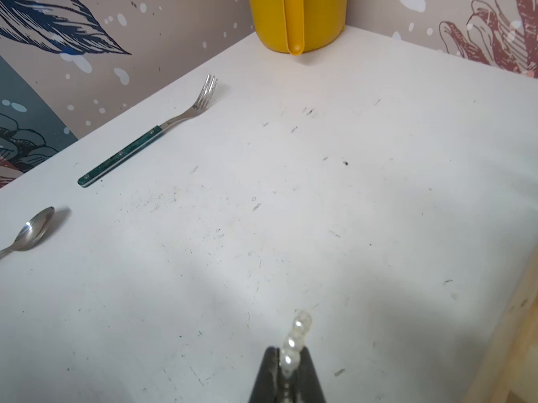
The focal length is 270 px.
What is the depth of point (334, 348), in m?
0.203
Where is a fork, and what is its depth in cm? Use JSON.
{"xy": [90, 177], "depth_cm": 32.6}
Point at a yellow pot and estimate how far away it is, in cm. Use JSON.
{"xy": [298, 1], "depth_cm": 34.7}
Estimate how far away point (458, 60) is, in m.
0.385
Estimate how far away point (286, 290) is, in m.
0.231
